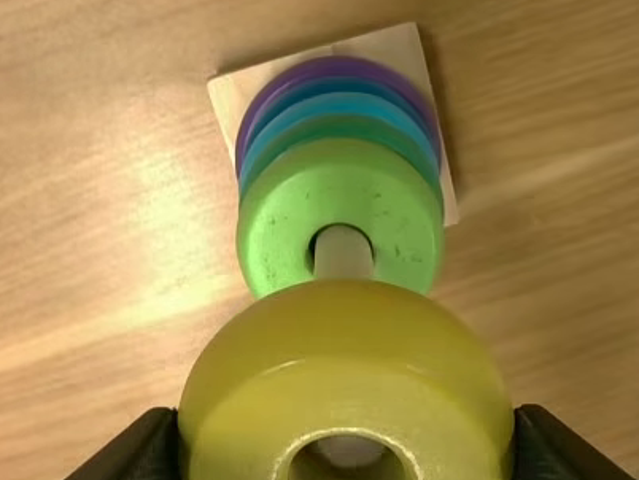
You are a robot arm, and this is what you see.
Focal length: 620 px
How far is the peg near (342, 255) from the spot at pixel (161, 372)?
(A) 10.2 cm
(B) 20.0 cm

B

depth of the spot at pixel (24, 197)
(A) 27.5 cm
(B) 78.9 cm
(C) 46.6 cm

A

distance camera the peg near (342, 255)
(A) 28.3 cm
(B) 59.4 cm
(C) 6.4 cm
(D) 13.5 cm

D

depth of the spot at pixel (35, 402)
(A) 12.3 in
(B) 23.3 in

A

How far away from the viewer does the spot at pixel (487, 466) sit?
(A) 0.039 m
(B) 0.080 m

B

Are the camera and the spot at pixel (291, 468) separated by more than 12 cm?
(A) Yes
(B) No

B

